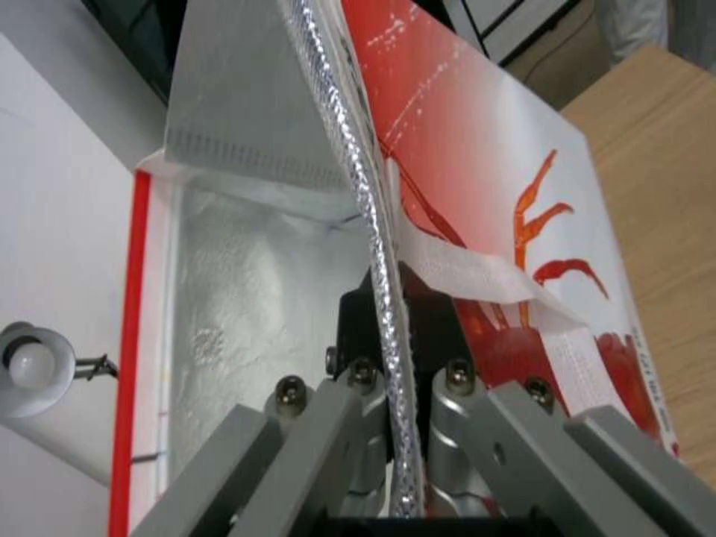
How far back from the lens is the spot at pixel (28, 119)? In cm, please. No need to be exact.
68 centimetres
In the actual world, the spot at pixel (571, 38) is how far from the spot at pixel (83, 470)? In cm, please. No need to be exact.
291 centimetres
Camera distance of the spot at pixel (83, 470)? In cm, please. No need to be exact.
123 centimetres
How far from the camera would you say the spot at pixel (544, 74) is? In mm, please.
2162 millimetres
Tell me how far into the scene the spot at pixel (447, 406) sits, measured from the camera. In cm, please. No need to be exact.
9 centimetres
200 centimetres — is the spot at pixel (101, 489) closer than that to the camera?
yes
